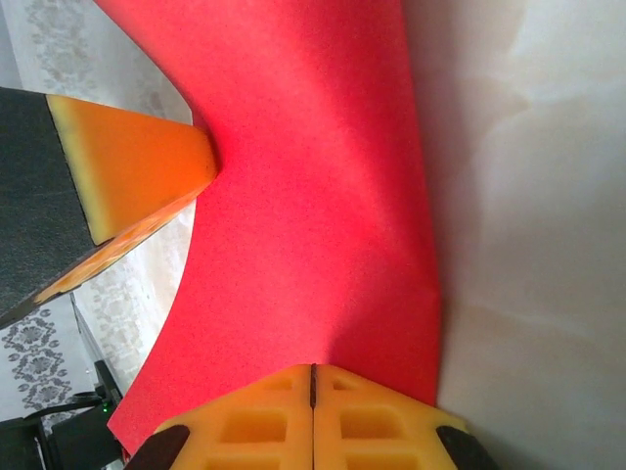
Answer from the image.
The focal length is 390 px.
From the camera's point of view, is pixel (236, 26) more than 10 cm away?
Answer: no
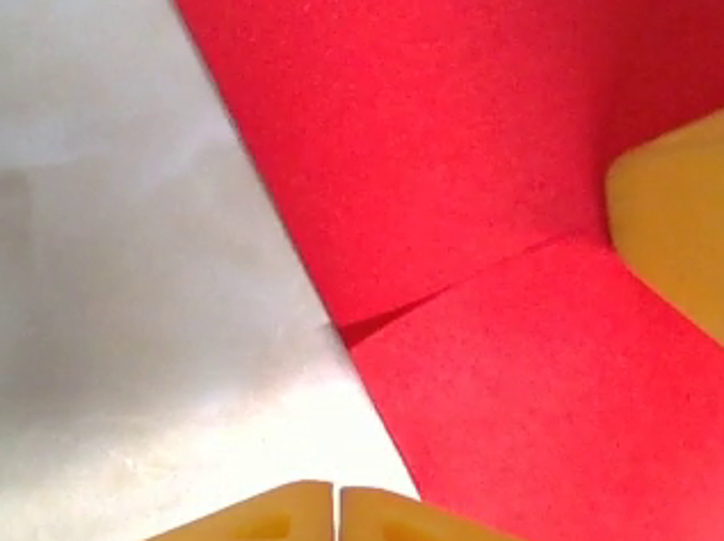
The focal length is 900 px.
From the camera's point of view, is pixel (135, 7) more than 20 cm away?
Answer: no
